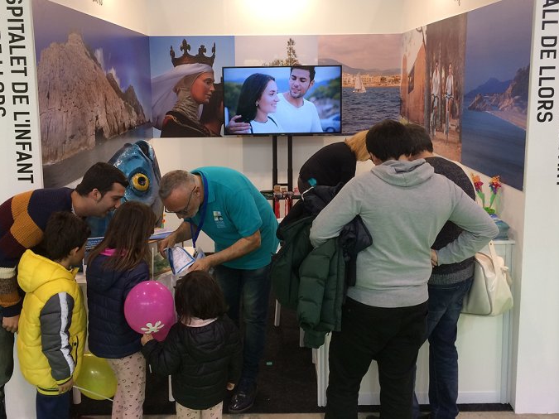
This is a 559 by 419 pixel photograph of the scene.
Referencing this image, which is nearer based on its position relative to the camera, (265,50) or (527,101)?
(527,101)

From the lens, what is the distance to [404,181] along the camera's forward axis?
207 cm

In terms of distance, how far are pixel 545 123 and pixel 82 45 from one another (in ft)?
8.25

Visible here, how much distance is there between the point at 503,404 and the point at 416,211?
152 cm

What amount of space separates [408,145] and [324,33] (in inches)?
147

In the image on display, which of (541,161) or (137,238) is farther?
(541,161)

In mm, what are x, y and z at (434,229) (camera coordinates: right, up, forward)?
(556, -73, 2153)

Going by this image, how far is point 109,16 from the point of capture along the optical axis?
407 cm

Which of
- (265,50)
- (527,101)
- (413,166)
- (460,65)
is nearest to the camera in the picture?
(413,166)

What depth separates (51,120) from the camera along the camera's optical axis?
2.95 metres

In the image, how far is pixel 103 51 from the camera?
3864 mm

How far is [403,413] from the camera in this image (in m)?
2.40

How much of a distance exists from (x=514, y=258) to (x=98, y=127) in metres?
2.53

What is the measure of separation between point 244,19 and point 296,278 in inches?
150

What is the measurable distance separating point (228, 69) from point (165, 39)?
731 millimetres

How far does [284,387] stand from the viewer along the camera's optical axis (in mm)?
3280

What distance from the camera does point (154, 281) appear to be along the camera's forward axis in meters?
2.35

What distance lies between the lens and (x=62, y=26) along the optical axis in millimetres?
3077

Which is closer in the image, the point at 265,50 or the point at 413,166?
the point at 413,166

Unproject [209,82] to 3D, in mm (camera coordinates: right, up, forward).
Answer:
(-658, 1188, 5567)

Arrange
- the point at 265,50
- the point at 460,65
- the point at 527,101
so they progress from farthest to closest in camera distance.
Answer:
the point at 265,50 → the point at 460,65 → the point at 527,101

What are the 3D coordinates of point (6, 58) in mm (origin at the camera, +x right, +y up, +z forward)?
(-1201, 664, 2601)

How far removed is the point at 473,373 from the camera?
9.89 ft
